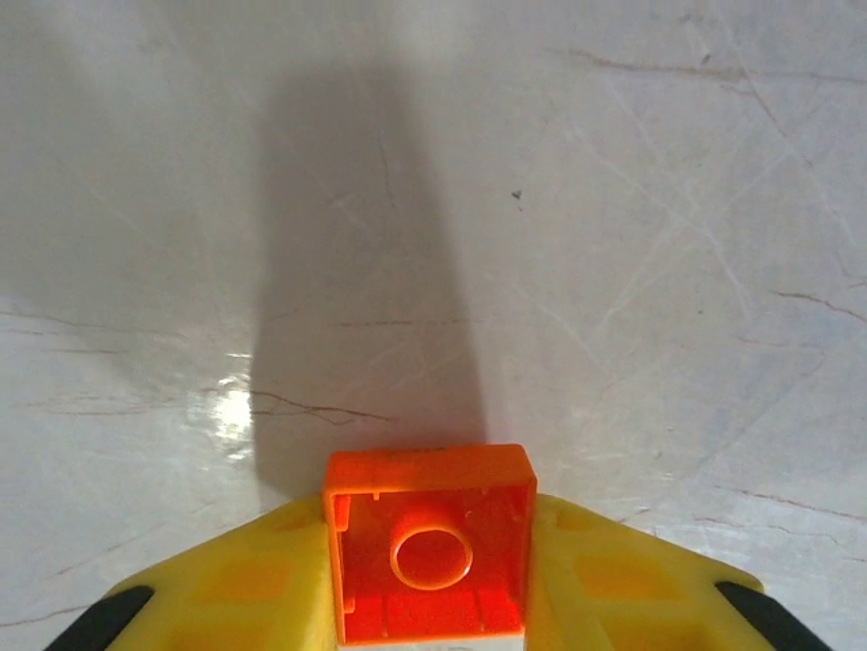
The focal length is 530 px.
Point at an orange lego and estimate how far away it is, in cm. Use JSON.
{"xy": [428, 525], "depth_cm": 8.4}
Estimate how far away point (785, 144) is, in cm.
8.1
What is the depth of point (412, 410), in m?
0.091
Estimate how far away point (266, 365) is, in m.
0.087
